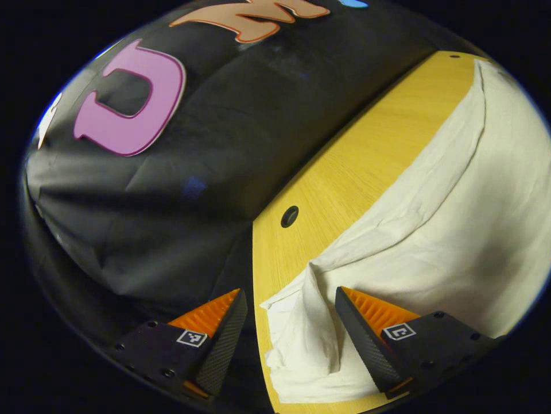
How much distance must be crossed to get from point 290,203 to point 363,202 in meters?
0.18

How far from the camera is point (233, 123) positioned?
13.06 inches

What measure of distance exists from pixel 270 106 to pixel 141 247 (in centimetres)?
49.1

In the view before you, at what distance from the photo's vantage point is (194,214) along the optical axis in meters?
0.42

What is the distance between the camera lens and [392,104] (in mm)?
285

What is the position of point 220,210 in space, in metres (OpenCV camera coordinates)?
(-0.135, 0.008, 0.438)

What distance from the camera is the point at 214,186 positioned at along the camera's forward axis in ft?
1.31

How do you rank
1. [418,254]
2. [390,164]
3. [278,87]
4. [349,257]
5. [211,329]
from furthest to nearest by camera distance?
[278,87]
[390,164]
[349,257]
[418,254]
[211,329]

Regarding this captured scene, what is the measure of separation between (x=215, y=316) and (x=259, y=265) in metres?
0.28

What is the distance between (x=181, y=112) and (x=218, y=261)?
0.43 m

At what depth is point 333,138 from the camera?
0.40 meters

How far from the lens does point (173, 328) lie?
0.07 m

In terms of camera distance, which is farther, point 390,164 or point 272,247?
point 272,247

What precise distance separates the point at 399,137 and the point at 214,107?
34.7 centimetres

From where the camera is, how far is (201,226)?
0.43 m

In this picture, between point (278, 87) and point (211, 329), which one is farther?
point (278, 87)

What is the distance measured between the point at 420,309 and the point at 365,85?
51.2 cm

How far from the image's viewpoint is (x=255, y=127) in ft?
1.14

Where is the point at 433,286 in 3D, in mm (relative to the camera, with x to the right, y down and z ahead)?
(124, 72, 92)

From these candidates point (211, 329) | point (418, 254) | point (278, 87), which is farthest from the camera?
point (278, 87)

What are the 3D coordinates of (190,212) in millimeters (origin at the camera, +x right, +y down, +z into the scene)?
(-205, 14, 411)

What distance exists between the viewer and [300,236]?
308mm
